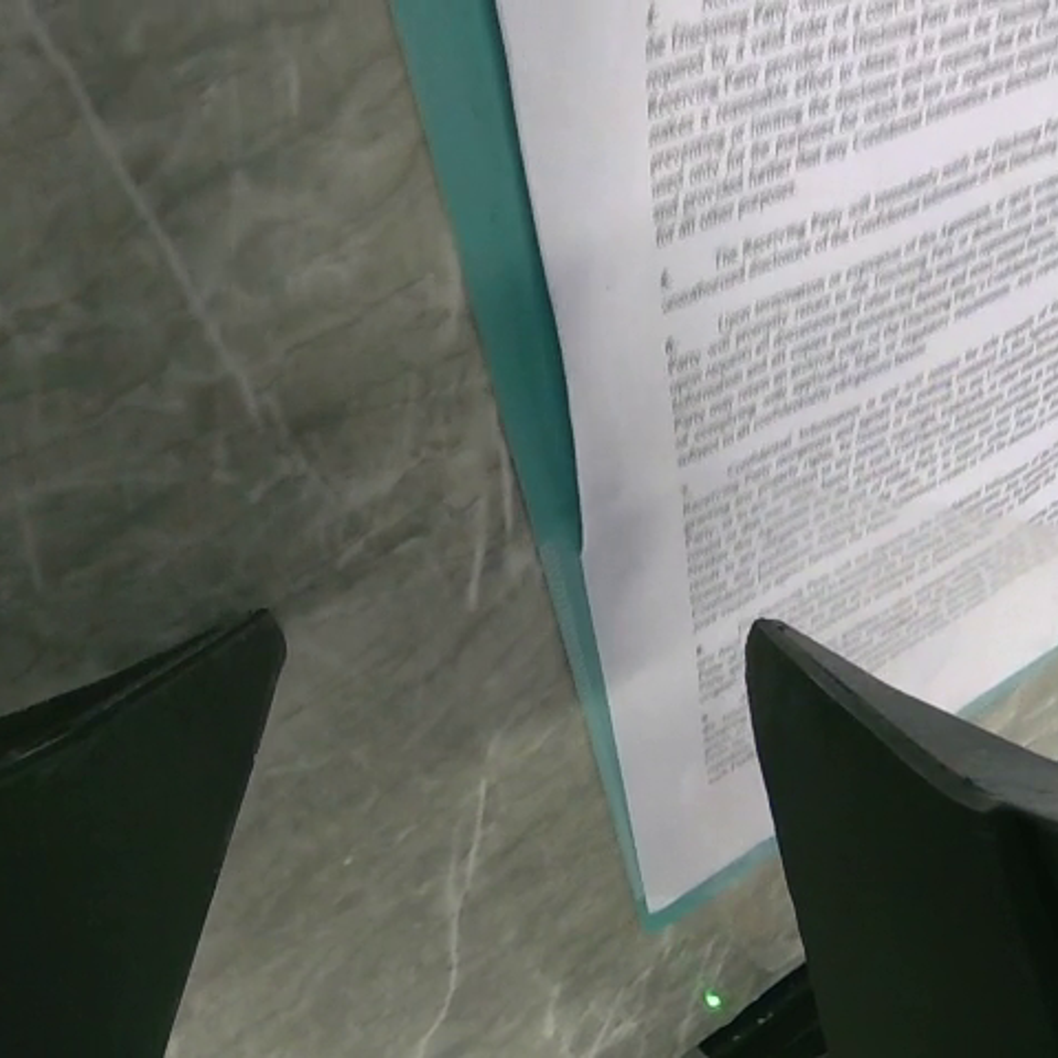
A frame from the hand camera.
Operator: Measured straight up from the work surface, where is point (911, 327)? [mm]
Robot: roughly 0 mm
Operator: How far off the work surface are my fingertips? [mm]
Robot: roughly 23 mm
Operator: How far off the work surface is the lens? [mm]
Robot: roughly 131 mm
